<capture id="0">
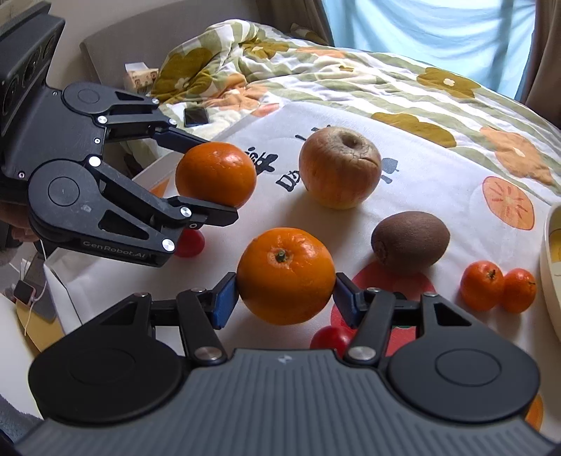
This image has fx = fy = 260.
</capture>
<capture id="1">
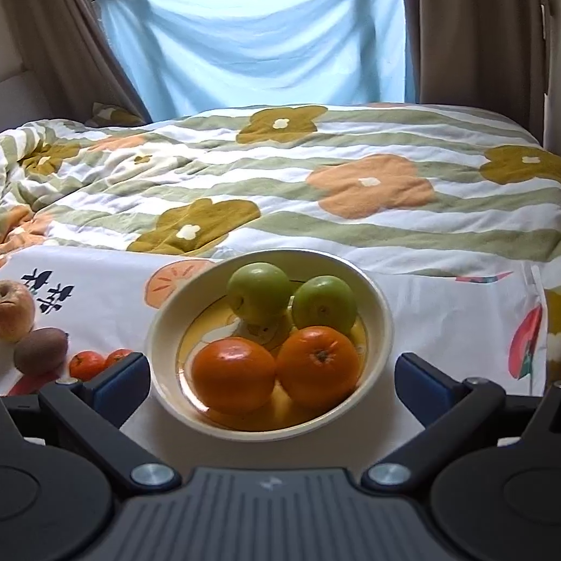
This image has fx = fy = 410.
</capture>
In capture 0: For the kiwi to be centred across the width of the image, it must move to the left.
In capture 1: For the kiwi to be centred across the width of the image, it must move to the right.
